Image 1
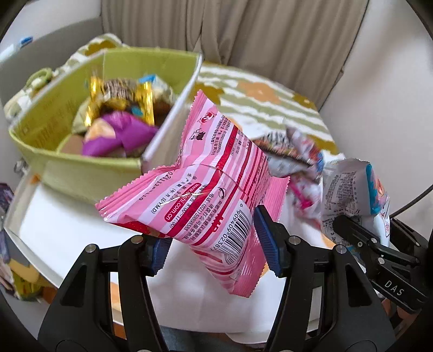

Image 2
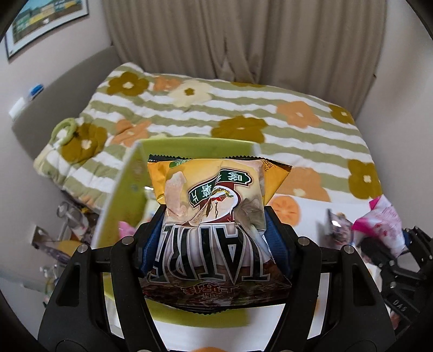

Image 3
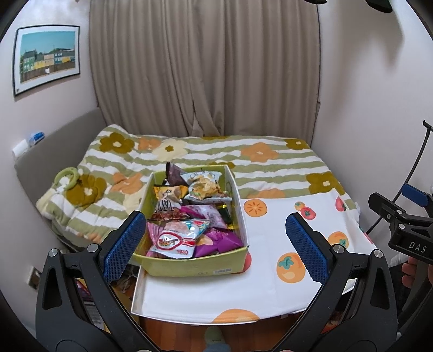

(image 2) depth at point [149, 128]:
0.80 m
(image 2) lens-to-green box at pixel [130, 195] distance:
0.30 m
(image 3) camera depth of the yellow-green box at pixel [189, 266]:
0.29 m
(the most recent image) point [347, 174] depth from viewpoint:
0.93 m
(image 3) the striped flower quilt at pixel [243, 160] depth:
1.15 m
